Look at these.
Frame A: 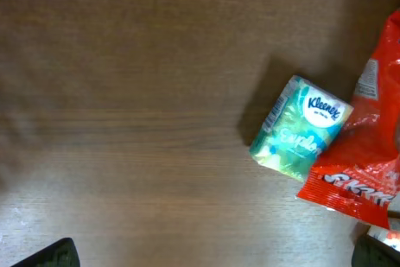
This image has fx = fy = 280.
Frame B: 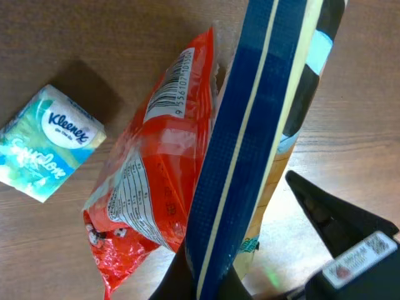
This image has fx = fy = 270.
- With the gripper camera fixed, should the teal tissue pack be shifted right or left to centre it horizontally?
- Right.
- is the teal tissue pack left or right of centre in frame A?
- Right.
